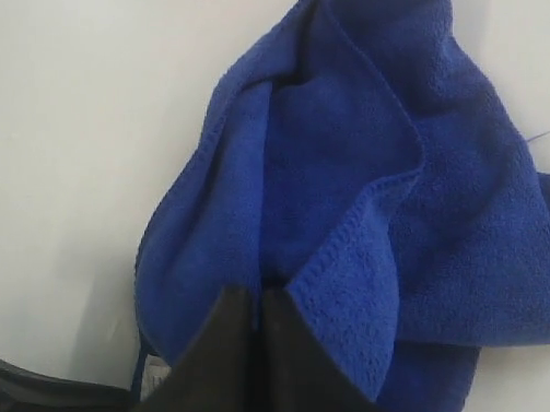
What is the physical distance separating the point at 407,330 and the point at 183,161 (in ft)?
0.479

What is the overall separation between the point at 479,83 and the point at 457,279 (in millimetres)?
89

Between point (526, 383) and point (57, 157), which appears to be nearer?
point (526, 383)

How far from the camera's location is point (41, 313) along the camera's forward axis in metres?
0.296

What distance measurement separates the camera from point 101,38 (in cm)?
32.5

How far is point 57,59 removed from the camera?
0.330 meters

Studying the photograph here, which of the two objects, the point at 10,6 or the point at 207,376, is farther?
the point at 10,6

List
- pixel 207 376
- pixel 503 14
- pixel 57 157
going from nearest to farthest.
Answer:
pixel 207 376
pixel 503 14
pixel 57 157

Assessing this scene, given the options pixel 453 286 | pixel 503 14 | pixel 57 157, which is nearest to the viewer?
pixel 453 286

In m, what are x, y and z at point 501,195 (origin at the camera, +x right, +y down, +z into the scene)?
(0.093, -0.005, 0.229)

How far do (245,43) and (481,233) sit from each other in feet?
0.531

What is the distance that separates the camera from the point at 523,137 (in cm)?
25.4

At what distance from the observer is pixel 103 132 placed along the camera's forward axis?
1.019 feet

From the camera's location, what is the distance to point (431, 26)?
23.8 cm

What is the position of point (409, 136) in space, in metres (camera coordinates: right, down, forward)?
(0.059, -0.031, 0.240)

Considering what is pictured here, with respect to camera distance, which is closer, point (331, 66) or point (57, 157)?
point (331, 66)

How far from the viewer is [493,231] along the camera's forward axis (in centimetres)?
22.4

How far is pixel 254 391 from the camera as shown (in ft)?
0.346

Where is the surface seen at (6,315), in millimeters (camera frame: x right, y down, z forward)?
(-151, 61, 301)

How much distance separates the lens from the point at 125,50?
1.046ft

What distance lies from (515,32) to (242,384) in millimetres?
245

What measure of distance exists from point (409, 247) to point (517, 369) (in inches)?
2.66

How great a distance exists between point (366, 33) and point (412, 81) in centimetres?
3.1
